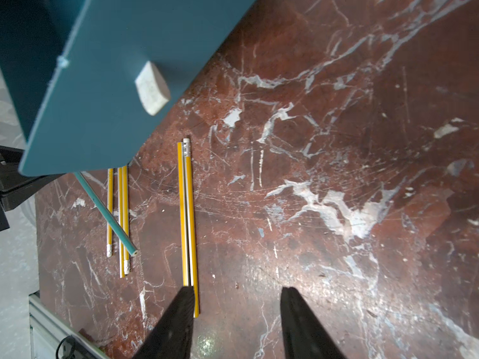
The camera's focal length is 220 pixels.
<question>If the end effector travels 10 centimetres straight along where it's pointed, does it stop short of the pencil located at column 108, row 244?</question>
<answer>Yes</answer>
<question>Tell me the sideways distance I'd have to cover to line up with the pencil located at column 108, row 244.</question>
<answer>Left by 19.9 centimetres</answer>
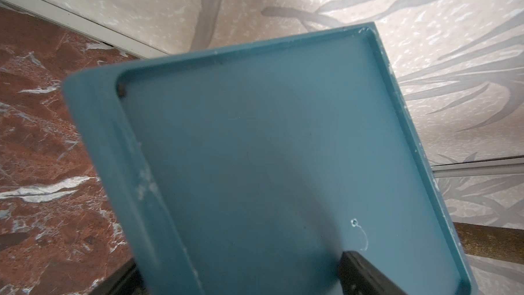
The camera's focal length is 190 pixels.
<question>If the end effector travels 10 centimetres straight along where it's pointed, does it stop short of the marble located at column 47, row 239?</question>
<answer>No</answer>
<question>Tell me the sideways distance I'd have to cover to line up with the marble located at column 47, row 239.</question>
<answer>Left by 21.5 centimetres</answer>
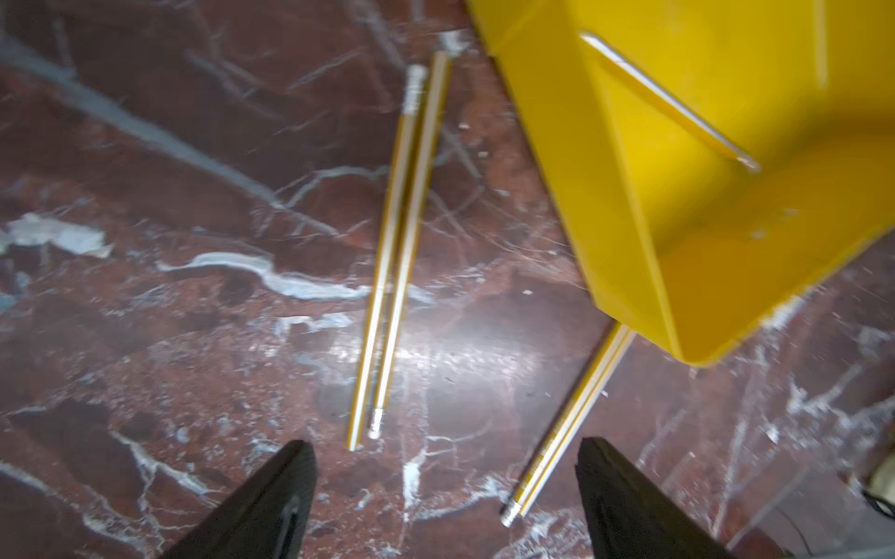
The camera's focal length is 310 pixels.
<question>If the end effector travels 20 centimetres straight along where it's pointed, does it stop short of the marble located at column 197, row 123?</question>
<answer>No</answer>
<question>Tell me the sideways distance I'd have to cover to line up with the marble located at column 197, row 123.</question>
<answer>Left by 10.3 centimetres</answer>
